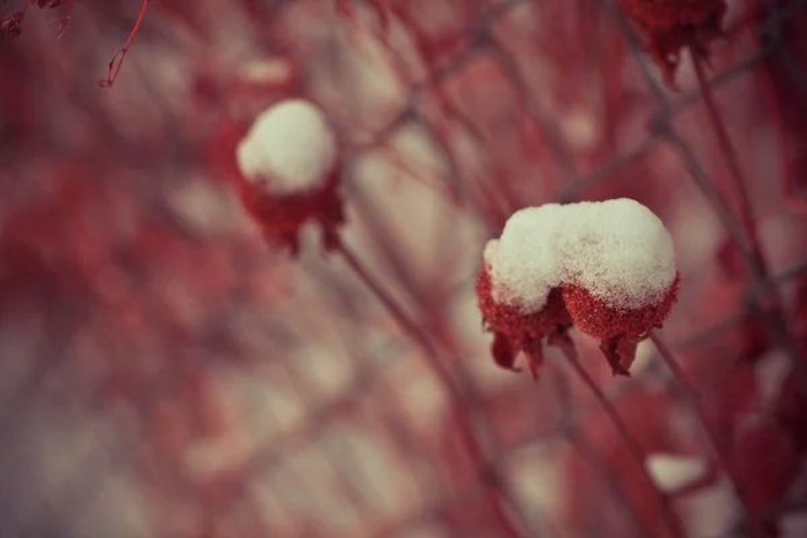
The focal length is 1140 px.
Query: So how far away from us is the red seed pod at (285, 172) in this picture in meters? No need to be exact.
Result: About 0.26m.
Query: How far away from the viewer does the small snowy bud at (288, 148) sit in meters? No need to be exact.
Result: It's 0.26m away.
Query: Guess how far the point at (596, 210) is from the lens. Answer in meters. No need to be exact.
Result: Its depth is about 0.20m.
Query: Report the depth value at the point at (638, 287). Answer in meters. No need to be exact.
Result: I'd say 0.20m.
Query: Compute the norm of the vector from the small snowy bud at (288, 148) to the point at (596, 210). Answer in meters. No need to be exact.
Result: Around 0.09m, point to point.
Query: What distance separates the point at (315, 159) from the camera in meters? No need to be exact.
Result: Around 0.26m.
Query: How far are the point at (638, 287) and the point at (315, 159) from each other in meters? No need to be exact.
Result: Close to 0.09m.
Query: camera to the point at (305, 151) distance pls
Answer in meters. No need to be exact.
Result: It's 0.26m away.
